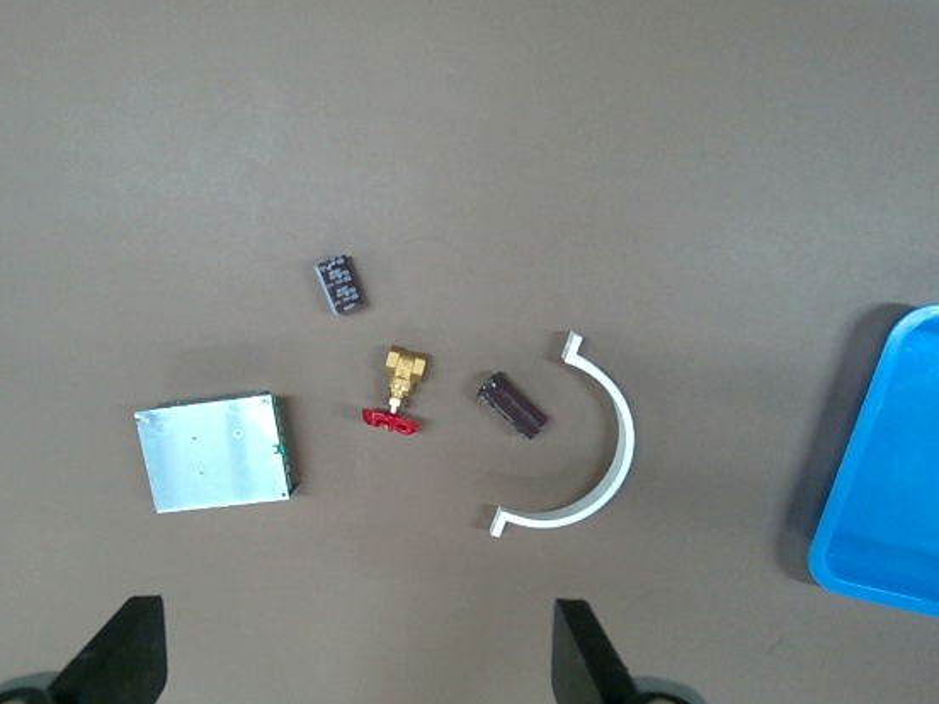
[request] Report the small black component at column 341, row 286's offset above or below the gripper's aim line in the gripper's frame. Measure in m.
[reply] Go 0.113m up.
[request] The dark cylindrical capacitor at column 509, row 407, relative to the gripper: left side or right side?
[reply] Right, as far as I can tell.
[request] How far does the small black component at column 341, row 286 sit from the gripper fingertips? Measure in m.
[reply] 0.439m from the fingertips.
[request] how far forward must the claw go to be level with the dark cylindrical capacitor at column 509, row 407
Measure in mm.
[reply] Approximately 422mm.
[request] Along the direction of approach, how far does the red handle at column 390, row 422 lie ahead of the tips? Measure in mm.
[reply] Approx. 417mm.
